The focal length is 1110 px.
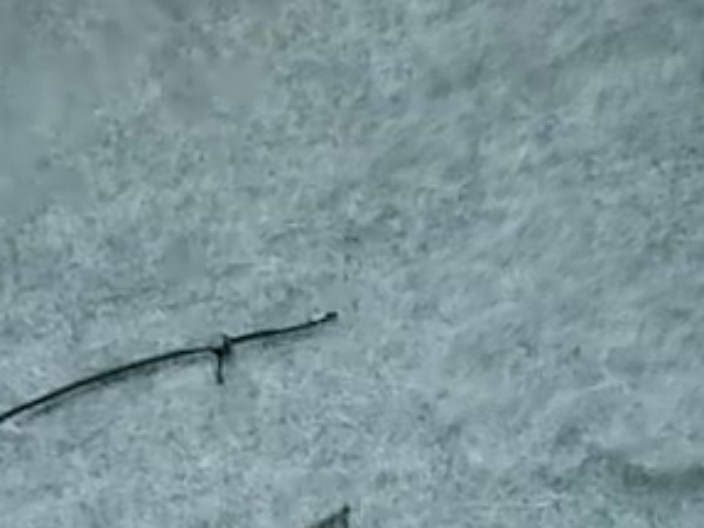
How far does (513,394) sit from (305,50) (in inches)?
4.43

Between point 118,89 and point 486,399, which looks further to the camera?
point 118,89

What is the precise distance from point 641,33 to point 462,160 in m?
0.054

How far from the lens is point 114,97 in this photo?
332 mm

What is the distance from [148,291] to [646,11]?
153 mm

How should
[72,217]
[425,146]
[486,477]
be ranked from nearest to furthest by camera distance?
[486,477] → [425,146] → [72,217]

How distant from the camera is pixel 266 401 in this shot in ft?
0.975

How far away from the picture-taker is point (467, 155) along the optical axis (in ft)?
0.960

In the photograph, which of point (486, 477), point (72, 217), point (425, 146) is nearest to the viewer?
point (486, 477)

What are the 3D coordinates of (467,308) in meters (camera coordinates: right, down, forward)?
(0.030, 0.011, 0.284)

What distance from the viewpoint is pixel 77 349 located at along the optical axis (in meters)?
0.320

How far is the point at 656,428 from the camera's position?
0.862 ft

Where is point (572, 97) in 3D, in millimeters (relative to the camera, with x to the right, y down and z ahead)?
(56, -42, 286)

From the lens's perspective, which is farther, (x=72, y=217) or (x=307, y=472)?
(x=72, y=217)

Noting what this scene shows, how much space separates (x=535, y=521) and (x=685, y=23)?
0.423 ft

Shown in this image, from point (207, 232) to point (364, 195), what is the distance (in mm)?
47

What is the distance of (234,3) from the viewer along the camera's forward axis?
324mm

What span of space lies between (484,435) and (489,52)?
3.94 inches

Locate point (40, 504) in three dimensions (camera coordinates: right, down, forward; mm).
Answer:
(-89, 69, 314)

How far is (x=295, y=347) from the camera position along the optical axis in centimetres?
29.8

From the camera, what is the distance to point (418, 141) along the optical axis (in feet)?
0.977

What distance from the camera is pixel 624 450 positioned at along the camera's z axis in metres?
0.264

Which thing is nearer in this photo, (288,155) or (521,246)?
(521,246)
